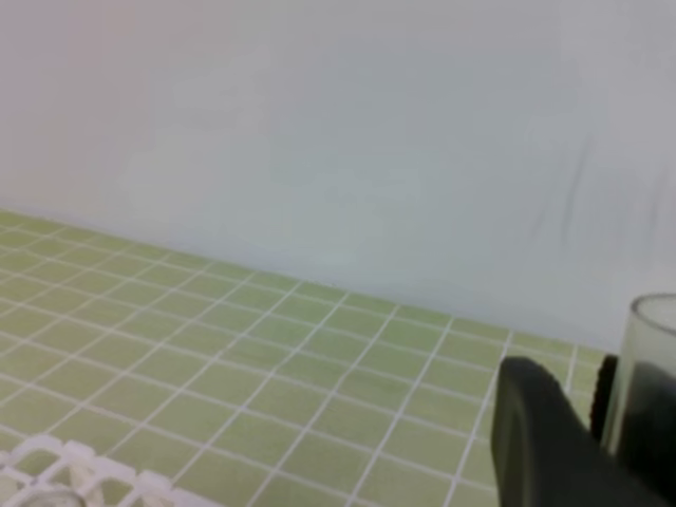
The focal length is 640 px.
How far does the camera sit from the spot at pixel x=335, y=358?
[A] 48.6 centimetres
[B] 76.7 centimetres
[A] 48.6 centimetres
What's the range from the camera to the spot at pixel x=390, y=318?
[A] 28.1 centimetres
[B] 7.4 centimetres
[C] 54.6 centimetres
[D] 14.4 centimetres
[C] 54.6 centimetres
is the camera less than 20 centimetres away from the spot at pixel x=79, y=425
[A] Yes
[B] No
[B] No
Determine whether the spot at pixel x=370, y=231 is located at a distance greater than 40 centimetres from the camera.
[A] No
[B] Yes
[B] Yes
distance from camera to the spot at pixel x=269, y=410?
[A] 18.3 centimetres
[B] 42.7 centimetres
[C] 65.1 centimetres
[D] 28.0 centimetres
[B] 42.7 centimetres
